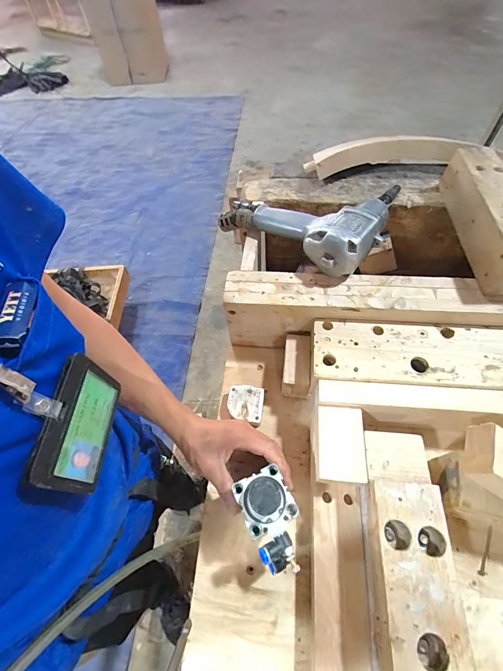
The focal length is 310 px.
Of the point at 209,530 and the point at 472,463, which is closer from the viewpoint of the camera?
the point at 472,463

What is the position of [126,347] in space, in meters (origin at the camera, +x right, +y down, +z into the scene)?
(-0.159, 0.015, 0.395)

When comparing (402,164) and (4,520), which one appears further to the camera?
(402,164)

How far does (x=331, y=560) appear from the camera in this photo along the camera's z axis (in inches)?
12.87

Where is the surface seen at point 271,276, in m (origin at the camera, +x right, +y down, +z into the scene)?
(0.027, -0.081, 0.424)

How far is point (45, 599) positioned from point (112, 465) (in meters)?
0.113

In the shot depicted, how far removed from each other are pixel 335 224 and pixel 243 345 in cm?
22.4

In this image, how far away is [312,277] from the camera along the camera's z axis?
1.376 feet

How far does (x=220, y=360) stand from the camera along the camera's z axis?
1.544 meters

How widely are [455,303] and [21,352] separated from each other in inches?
17.71

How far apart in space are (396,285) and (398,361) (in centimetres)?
10.3

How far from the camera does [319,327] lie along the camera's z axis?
16.04 inches

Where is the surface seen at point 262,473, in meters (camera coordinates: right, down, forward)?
(0.011, 0.143, 0.323)

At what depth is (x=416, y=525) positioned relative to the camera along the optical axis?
29.6cm

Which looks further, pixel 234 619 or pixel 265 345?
pixel 265 345

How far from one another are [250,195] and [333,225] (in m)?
0.192

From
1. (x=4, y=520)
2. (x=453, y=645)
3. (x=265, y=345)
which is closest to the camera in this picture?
(x=4, y=520)

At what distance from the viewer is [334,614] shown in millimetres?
305

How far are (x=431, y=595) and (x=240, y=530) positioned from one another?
7.77 inches

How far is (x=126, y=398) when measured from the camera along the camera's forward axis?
1.244 feet

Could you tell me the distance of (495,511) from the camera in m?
0.310

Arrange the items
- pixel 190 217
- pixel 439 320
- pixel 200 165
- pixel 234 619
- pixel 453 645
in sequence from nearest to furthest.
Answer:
pixel 453 645 < pixel 234 619 < pixel 439 320 < pixel 190 217 < pixel 200 165

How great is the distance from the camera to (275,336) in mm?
474
